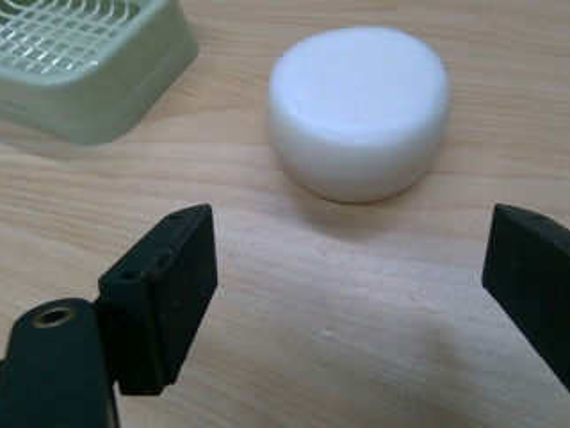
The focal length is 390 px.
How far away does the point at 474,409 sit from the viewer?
0.106m

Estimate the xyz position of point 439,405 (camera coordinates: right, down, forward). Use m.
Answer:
(0.045, 0.056, 0.108)

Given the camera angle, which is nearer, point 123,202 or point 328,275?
point 328,275

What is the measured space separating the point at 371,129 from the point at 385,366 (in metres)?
0.073

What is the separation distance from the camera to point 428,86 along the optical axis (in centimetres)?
12.4

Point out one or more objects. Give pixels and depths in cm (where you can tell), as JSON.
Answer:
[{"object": "soap dish", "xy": [65, 66]}, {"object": "soap bar", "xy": [357, 111], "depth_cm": 12.2}]

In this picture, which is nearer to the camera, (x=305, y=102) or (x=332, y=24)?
(x=305, y=102)

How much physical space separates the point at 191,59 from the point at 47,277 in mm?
124

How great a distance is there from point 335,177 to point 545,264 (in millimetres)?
70

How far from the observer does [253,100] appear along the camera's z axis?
18.5 cm

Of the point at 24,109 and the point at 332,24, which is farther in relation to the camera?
the point at 332,24

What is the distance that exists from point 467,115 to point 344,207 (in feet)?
0.236

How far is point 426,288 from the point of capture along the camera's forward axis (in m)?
0.127

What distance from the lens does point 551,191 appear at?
13.8 centimetres

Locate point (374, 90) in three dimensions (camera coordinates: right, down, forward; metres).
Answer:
(0.030, -0.041, 0.126)

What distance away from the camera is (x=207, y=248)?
9.5 centimetres

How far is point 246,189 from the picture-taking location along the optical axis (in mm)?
158

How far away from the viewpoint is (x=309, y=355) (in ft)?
0.397
